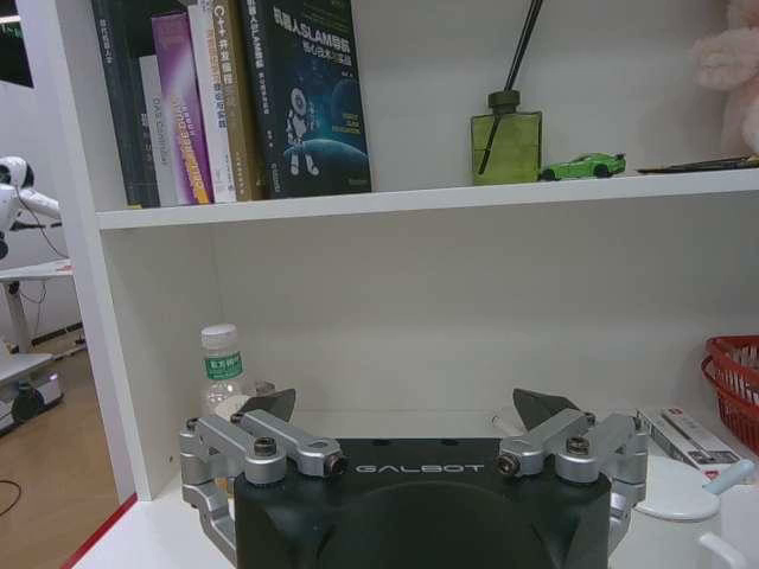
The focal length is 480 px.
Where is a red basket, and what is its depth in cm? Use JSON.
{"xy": [731, 364], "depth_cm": 59.1}
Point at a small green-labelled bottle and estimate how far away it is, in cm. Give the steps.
Position in the image: (506, 136)
Edge pixels: (471, 137), (541, 137)
Apparent span = 541 − 471 = 70 px
True span ≈ 9.0 cm
Depth = focal length × true span ÷ apparent span = 480 × 9.0 ÷ 70 = 61.7 cm
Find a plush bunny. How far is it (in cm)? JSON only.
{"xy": [728, 56], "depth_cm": 51.0}
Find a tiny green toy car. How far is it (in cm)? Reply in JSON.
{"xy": [588, 165], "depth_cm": 45.3}
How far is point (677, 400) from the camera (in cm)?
71.0
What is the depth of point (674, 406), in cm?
71.3
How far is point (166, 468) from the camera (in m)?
0.60
